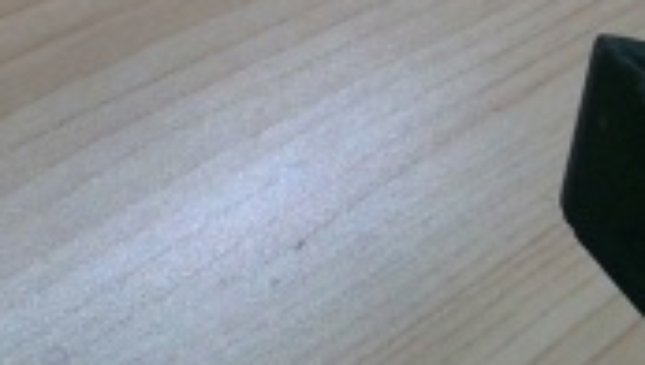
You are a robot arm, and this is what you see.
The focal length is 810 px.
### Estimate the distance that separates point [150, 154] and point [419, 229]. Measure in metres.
0.055 metres

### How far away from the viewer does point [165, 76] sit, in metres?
0.171 metres

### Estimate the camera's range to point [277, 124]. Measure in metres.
0.173 metres

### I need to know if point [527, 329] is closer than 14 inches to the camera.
yes

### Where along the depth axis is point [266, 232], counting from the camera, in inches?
6.3 inches

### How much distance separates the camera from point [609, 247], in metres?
0.102 metres

